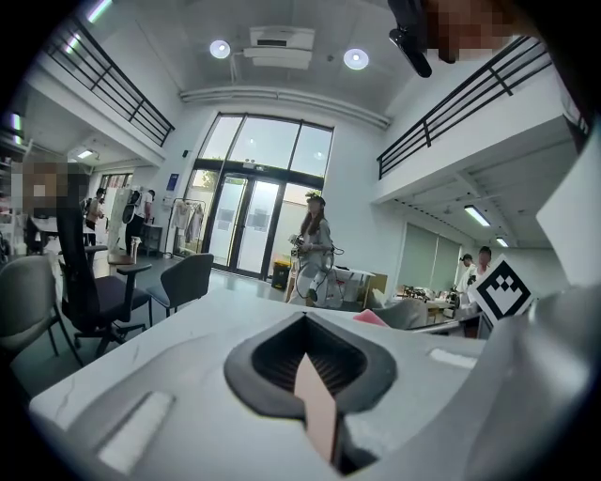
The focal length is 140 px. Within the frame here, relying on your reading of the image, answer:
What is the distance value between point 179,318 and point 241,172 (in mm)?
3396

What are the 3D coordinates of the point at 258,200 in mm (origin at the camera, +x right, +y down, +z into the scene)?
(-969, -945, 3037)

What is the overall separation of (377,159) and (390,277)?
290.3 cm

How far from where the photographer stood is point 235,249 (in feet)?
9.72

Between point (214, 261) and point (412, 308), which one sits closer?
point (412, 308)

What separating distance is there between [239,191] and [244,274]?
189.3 centimetres

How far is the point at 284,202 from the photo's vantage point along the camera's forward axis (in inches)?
121.45

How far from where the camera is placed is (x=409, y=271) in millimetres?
3109

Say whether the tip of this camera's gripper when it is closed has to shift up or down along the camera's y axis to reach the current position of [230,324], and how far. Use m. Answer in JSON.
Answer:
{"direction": "down", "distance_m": 0.180}

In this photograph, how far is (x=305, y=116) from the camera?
292.9cm

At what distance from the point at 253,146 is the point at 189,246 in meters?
2.87

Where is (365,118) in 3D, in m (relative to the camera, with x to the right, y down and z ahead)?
(1.584, -3.088, 2.694)

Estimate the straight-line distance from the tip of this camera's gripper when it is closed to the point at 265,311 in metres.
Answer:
0.43

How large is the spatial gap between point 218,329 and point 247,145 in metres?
3.94

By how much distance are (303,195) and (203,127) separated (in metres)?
3.23

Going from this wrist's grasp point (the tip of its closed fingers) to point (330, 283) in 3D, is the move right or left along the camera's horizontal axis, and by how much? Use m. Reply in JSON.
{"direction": "right", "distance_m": 0.473}

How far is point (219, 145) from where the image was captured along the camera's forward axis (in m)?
2.94

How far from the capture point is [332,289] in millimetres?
2334

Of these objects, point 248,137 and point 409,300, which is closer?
point 409,300

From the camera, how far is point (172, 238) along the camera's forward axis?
2646mm

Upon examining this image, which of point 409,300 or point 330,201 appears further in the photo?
point 330,201

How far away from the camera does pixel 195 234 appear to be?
247.7cm

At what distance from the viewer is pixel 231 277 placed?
2.75 metres

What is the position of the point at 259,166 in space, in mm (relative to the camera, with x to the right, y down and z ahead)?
(-975, -1752, 2974)

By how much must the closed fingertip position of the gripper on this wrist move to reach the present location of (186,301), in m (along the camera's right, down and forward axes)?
(-0.833, 0.364, 0.698)
